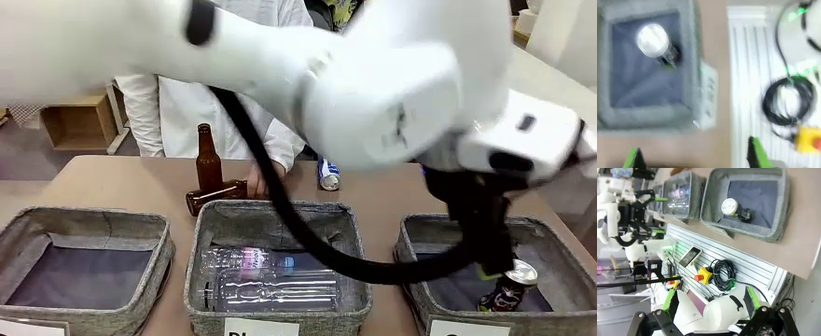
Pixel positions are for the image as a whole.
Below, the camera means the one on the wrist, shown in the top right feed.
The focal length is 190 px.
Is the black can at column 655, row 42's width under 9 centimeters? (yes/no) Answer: Yes.
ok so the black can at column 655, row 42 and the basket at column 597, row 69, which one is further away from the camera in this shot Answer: The basket.
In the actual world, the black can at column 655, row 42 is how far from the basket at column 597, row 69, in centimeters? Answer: About 18.6 centimeters.
